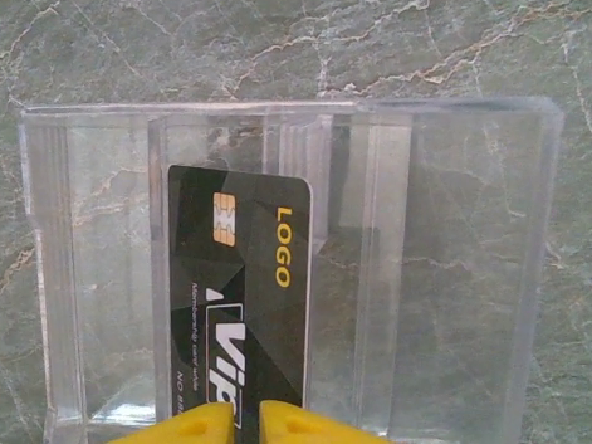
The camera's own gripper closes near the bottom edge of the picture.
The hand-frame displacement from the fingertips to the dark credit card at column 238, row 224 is 0.2 centimetres left, 3.1 centimetres up and 2.3 centimetres forward.
